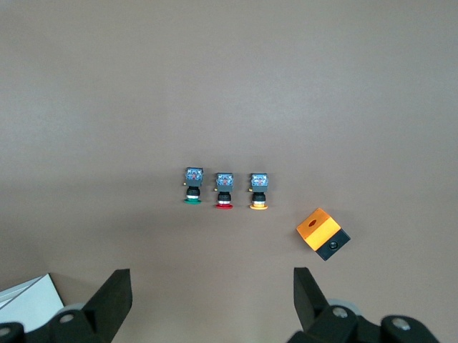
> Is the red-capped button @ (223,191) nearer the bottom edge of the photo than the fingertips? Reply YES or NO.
NO
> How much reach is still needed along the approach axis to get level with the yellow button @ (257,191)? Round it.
~43 centimeters
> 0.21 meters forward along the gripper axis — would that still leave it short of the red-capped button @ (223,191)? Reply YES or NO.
YES
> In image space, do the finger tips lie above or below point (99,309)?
Above
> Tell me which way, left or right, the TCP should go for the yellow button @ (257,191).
Right
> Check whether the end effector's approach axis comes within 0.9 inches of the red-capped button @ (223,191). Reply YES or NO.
NO
